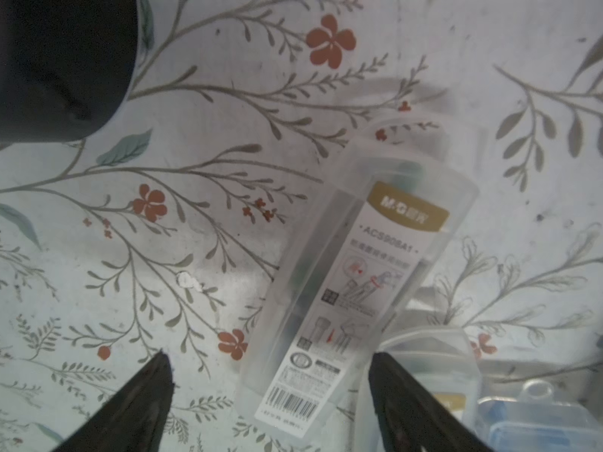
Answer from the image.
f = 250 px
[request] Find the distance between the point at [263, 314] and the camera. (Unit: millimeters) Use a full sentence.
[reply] In camera coordinates, the point at [263, 314] has a depth of 118 millimeters.
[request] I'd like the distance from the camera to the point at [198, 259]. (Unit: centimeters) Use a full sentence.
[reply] The depth of the point at [198, 259] is 11.2 centimeters.
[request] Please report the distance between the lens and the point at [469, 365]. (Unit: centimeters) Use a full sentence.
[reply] Seen from the camera, the point at [469, 365] lies at a depth of 11.2 centimeters.
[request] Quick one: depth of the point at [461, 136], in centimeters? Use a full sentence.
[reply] The point at [461, 136] sits 8.8 centimeters from the camera.
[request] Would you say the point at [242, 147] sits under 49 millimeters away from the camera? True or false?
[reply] False
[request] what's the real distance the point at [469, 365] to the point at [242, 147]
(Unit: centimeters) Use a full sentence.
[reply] The 3D distance between the point at [469, 365] and the point at [242, 147] comes to 12.4 centimeters.
